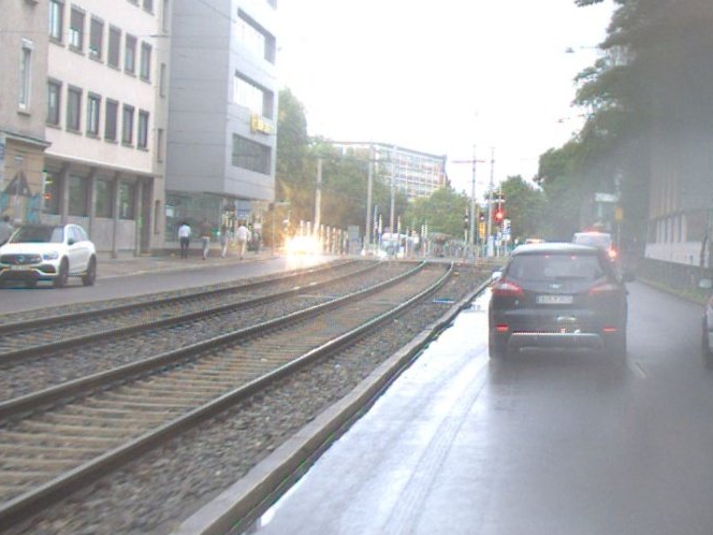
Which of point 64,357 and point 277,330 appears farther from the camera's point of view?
point 277,330

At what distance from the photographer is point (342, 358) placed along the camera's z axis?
21717 millimetres

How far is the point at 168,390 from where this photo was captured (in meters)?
17.4

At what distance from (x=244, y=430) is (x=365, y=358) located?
311 inches

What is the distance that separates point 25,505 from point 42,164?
50.6 metres

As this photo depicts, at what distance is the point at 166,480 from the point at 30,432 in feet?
10.6

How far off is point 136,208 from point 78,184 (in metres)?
8.21

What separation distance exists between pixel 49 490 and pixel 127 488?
52 centimetres

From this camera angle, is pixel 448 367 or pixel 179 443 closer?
pixel 179 443

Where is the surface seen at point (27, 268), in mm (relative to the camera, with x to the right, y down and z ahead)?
(-8407, 11, 46077)

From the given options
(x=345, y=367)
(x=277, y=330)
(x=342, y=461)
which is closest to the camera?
(x=342, y=461)

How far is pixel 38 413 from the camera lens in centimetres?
1489

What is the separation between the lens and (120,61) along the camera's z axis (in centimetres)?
7725

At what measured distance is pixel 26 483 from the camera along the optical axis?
11267 mm

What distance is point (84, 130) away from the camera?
71570mm

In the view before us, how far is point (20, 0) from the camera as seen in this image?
55790 millimetres

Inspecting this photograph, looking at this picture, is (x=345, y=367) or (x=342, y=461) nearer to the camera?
(x=342, y=461)

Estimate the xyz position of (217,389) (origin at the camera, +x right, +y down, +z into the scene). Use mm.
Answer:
(-1365, 1149, 17529)

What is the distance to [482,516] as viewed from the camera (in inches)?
377

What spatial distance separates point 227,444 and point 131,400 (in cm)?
393

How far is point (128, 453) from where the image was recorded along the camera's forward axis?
37.6ft

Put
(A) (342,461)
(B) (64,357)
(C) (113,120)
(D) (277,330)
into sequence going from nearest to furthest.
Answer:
(A) (342,461), (B) (64,357), (D) (277,330), (C) (113,120)

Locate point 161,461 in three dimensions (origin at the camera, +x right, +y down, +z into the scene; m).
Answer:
(-1.30, 1.25, 11.97)
